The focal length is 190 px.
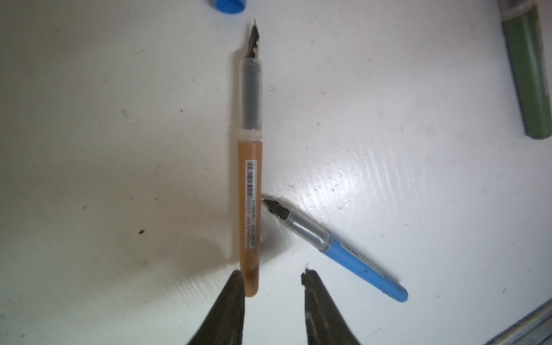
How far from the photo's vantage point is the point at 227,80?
88 millimetres

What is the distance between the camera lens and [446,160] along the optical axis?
4.83 inches

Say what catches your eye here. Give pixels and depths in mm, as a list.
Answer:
- blue pen [343,251]: 111 mm
- orange-brown pen [250,194]: 96 mm

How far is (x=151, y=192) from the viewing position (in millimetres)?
92

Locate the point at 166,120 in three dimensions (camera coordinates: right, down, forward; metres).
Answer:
(-0.049, -0.022, 0.087)

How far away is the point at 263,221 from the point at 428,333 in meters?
0.17

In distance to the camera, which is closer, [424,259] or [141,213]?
[141,213]

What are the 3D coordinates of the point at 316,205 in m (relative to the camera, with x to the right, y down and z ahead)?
(0.024, 0.018, 0.112)

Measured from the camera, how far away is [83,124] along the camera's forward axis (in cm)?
8.1

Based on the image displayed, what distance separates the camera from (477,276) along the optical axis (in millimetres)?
156

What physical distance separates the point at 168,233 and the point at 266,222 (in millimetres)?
51

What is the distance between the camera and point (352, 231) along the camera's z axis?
12.1cm

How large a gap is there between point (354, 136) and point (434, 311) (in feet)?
0.51

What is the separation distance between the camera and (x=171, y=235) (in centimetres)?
9.9

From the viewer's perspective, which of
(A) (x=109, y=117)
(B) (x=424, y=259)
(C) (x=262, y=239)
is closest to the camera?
(A) (x=109, y=117)

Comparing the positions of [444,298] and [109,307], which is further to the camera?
[444,298]

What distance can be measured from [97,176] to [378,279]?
0.16 metres

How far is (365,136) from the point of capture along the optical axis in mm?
107
